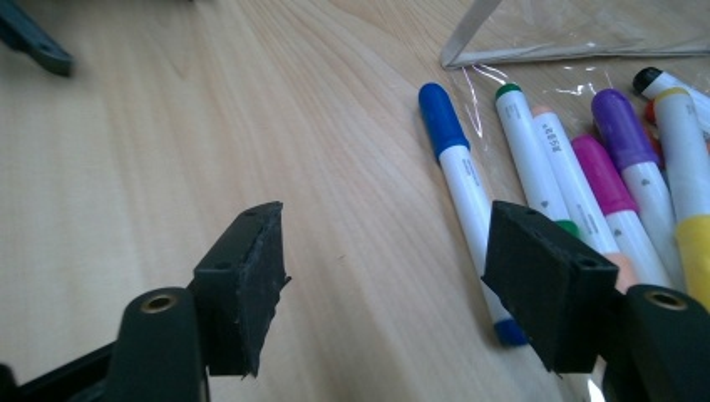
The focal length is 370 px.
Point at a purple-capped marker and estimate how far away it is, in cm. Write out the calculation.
Location: (617, 121)
Endpoints: (602, 91), (677, 249)
Size in pixels = √((677 − 602)² + (249 − 91)²) = 175 px
Physical size ≈ 8.4 cm
Distance = focal length × physical size ÷ size in pixels = 370 × 8.4 ÷ 175 = 17.8 cm
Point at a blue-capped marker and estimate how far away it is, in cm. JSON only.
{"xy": [449, 143], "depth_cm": 17.7}
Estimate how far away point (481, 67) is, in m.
0.23
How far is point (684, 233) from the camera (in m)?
0.15
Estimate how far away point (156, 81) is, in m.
0.20
